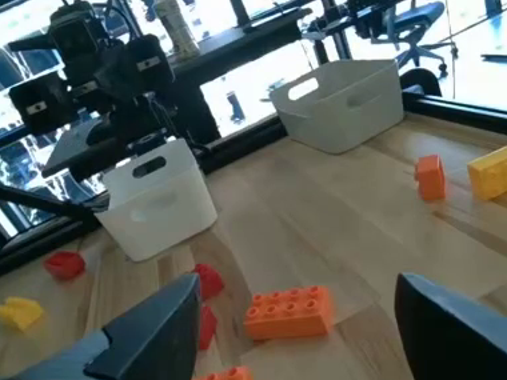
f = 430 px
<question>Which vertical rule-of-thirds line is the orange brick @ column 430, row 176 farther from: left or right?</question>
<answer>Left.</answer>
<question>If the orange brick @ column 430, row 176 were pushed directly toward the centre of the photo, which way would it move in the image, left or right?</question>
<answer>Left.</answer>
